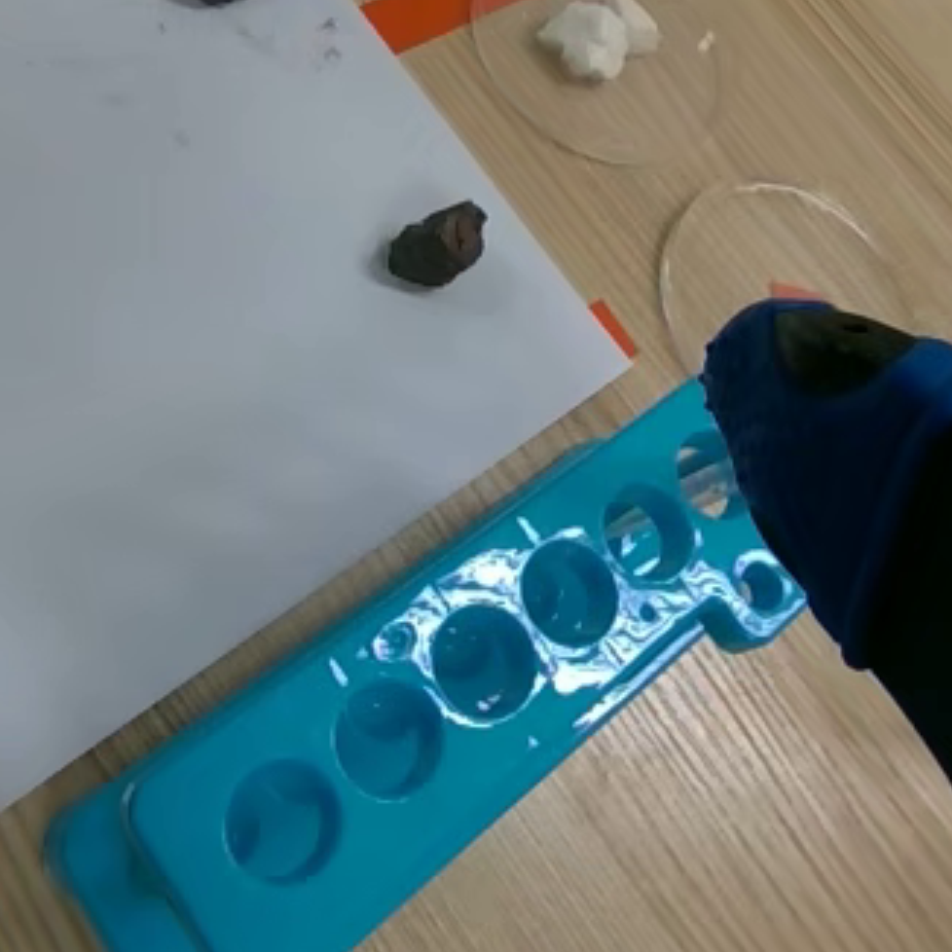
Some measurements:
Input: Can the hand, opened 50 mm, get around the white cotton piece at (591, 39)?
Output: yes
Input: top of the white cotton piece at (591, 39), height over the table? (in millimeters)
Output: 17 mm
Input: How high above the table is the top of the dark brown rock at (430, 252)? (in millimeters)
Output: 21 mm
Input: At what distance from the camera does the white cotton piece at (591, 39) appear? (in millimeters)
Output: 364 mm
